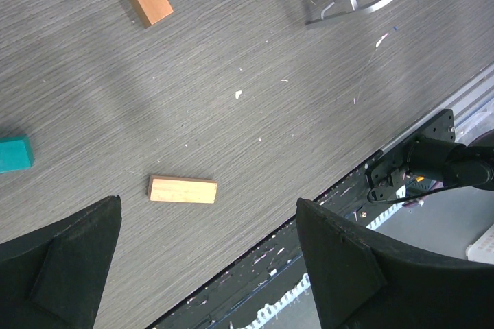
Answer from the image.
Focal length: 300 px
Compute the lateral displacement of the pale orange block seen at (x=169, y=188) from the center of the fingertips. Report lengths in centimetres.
left by 4.3 cm

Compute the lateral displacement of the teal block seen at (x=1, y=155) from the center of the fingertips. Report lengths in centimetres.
left by 16.7 cm

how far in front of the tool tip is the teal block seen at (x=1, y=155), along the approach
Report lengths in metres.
0.076 m

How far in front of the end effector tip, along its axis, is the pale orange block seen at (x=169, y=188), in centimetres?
10.2 cm

